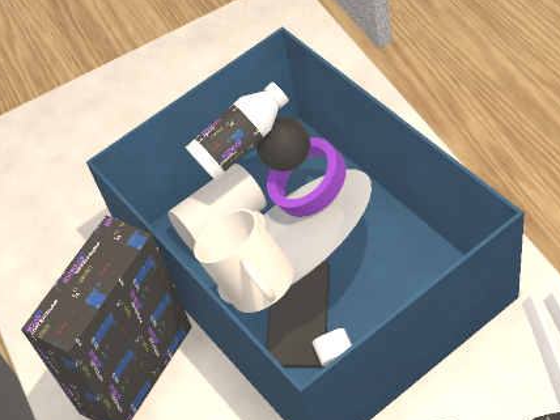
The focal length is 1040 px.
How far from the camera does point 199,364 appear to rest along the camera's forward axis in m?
1.232

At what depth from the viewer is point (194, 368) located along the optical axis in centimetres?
123.0

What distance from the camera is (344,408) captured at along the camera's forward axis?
1098 millimetres

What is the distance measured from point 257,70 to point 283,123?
0.101m

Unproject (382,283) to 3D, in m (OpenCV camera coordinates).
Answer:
(0.123, 0.088, 1.258)

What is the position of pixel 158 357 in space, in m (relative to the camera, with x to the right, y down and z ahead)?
(-0.141, 0.172, 1.211)

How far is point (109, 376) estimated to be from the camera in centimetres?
112.0

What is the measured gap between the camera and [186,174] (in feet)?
4.419

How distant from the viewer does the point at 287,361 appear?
3.955ft

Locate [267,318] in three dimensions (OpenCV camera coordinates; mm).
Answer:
(-15, 130, 1252)

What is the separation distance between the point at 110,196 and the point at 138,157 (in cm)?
7.0

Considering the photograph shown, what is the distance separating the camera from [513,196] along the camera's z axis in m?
2.236

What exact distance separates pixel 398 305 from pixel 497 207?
189 millimetres

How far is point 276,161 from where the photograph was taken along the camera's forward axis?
1.251m

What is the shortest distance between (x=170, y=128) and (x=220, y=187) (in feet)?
0.314

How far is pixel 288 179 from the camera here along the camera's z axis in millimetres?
1370
